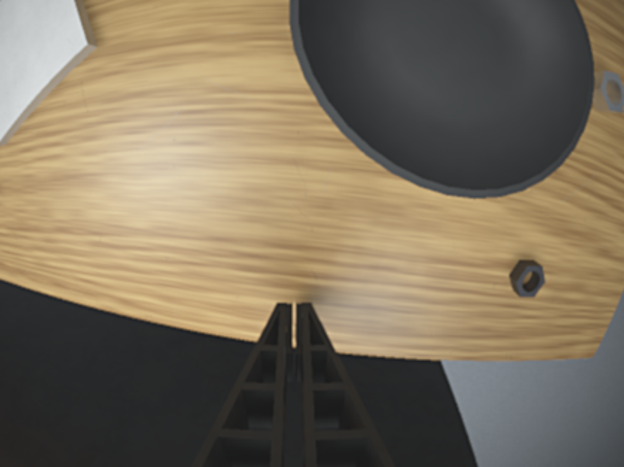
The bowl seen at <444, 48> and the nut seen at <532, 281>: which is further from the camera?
the nut
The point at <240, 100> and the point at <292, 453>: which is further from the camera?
the point at <292, 453>
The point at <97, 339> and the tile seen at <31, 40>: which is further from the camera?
the point at <97, 339>
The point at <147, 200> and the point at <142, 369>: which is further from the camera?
the point at <142, 369>
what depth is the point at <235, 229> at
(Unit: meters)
0.137m
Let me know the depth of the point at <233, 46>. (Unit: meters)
0.114m
